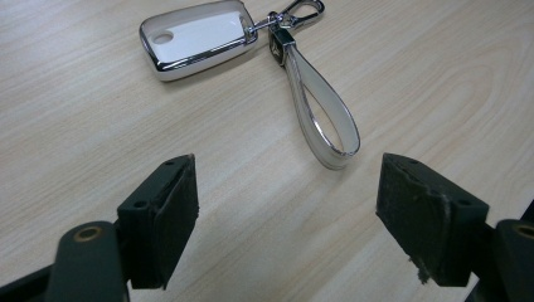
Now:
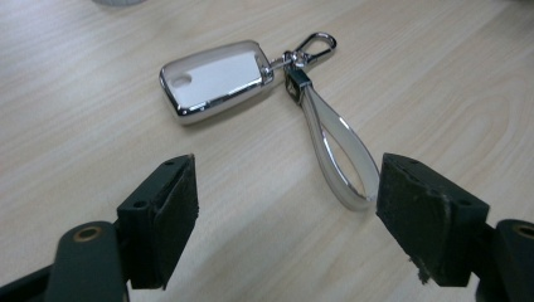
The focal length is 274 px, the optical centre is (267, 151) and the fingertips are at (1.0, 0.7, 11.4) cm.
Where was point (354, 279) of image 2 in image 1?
[328, 233]
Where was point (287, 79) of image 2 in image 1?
[271, 40]
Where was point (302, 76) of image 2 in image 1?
[286, 36]
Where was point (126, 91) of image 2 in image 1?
[106, 47]
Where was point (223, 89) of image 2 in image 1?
[206, 47]
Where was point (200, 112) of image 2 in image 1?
[182, 69]
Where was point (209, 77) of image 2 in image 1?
[192, 35]
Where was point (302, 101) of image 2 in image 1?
[286, 62]
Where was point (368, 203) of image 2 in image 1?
[346, 160]
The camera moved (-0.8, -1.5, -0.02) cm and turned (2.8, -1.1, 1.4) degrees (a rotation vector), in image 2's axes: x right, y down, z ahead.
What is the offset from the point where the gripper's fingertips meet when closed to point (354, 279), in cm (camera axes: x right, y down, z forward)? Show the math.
In image 1: (328, 233)
Lens distortion: small
With the camera's turn undone = (328, 233) rotated by (-2.8, 1.1, -1.4) degrees = (337, 247)
Parallax in y = 247 - 279 = -32 px
Pixels from centre = 247 - 151 = 96 px
Depth = (focal length · move down - pixels from centre · move ahead) / parallax = (274 · (-1.5) - 96 · (-0.02)) / (-32) = (-411 - (-1.92)) / (-32) = -409.08 / (-32) = 12.8 cm
Right of the camera = (x - centre x) · depth / focal length = (354 - 267) · 12.8 / 274 = 4.1 cm
Down from the camera = (y - centre y) · depth / focal length = (279 - 151) · 12.8 / 274 = 6.0 cm
From the fingertips = (right, down, depth) - fingertips = (4.1, 6.0, 12.8) - (1.0, 0.7, 11.4) = (3.1, 5.3, 1.4) cm
Would closing now pinch that exact spot? no
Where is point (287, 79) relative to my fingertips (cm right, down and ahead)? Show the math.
In image 1: (271, 40)
Lens distortion: small
With the camera's turn undone = (271, 40) rotated by (-2.8, 1.1, -1.4) degrees = (274, 55)
Parallax in y = 55 - 79 = -24 px
Pixels from centre = 55 - 151 = -96 px
Depth = (focal length · move down - pixels from centre · move ahead) / parallax = (274 · (-1.5) - (-96) · (-0.02)) / (-24) = (-411 - 1.92) / (-24) = -412.92 / (-24) = 17.2 cm
Right of the camera = (x - centre x) · depth / focal length = (287 - 267) · 17.2 / 274 = 1.3 cm
Down from the camera = (y - centre y) · depth / focal length = (79 - 151) · 17.2 / 274 = -4.5 cm
From the fingertips = (right, down, depth) - fingertips = (1.3, -4.5, 17.2) - (1.0, 0.7, 11.4) = (0.3, -5.2, 5.8) cm
Would closing now pinch that exact spot? no
